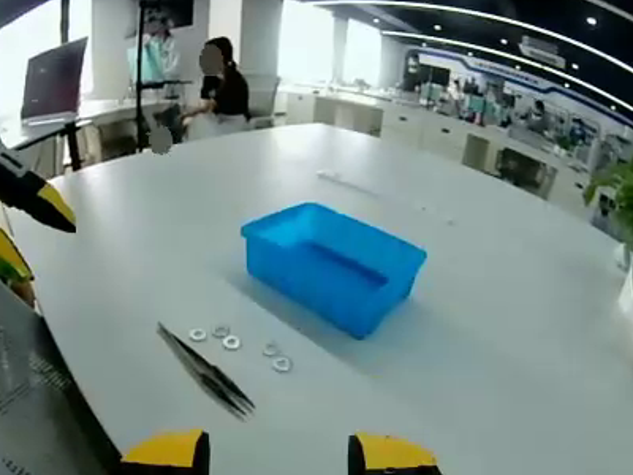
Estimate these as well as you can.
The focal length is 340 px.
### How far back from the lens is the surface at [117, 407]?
19 centimetres

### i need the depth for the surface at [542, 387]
25 centimetres

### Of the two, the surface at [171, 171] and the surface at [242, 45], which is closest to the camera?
the surface at [171, 171]

